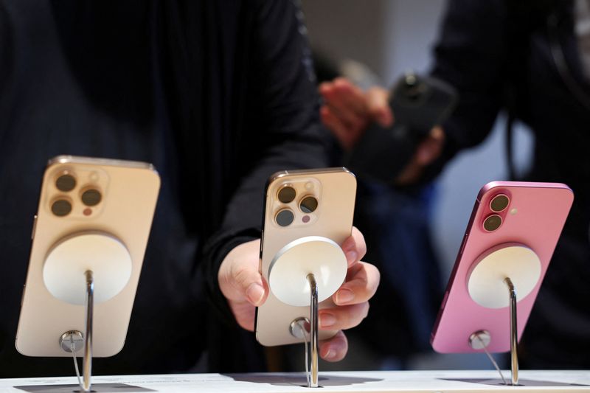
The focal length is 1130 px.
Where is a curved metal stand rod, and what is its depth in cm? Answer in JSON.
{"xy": [314, 329], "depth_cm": 84.4}
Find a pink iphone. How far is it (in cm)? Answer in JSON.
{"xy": [482, 243], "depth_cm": 88.7}
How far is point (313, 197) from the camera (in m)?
0.844
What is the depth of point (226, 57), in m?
1.069
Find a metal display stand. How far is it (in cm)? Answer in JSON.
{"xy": [302, 279], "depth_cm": 84.9}
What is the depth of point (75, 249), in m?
0.791
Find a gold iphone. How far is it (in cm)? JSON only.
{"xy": [84, 217], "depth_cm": 78.9}
